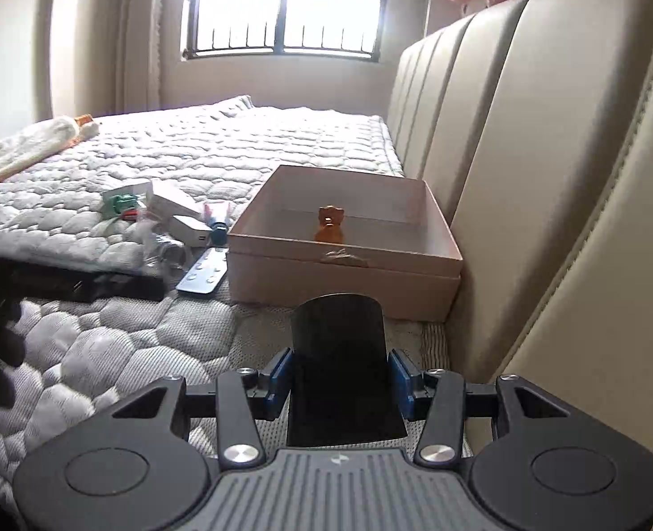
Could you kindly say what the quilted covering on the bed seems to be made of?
The quilted covering seems to be made of padded fabric.
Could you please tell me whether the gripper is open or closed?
It is open.
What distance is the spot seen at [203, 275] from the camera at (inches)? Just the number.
12.6
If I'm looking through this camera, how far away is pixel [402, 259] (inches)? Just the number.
10.3
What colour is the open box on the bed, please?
The open box is pale pink.
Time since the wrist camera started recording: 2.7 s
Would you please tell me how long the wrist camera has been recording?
The wrist camera has been recording for 2.7 s.
